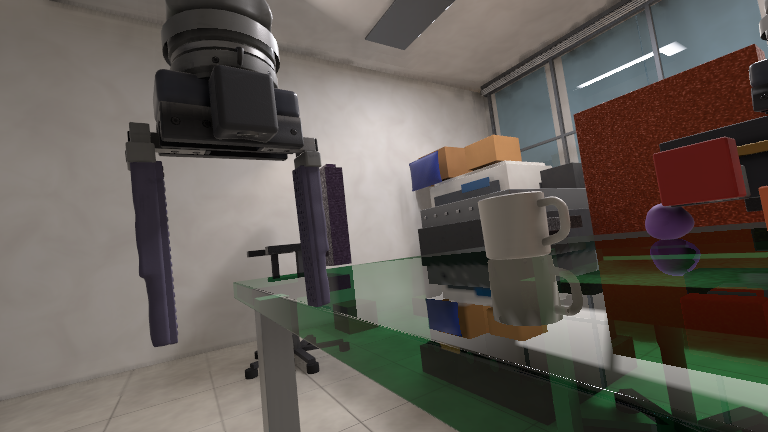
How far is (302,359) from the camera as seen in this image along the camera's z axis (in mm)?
2215

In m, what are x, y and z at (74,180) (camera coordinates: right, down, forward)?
(-2.421, -0.278, 2.566)

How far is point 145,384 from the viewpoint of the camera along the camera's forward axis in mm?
2227

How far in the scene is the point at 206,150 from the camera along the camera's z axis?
0.207m

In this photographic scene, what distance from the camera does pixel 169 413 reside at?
173.8 cm

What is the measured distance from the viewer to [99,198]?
2.631m

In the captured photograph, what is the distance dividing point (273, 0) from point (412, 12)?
1.284 metres

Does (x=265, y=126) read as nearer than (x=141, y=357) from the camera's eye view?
Yes

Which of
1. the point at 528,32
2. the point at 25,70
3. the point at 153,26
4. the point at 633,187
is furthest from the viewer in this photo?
the point at 528,32

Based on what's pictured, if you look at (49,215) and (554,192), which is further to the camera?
(49,215)

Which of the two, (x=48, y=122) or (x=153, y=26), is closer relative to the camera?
(x=48, y=122)

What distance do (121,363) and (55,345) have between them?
43.7 centimetres

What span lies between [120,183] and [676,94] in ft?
11.721

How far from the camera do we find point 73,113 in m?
2.617

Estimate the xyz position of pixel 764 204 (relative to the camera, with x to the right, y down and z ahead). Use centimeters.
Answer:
(29.0, -0.9, 25.0)

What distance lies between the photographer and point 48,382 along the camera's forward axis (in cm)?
234.8

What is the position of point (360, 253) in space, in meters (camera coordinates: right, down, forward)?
(-0.270, 0.431, 3.771)

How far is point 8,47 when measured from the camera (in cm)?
247.2

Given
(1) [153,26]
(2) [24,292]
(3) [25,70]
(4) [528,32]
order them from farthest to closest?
(4) [528,32] > (1) [153,26] > (3) [25,70] > (2) [24,292]

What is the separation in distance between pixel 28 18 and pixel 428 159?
11.700 ft

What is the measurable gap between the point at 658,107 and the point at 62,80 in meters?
3.891

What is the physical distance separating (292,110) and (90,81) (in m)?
3.572

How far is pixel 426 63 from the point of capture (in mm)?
4204
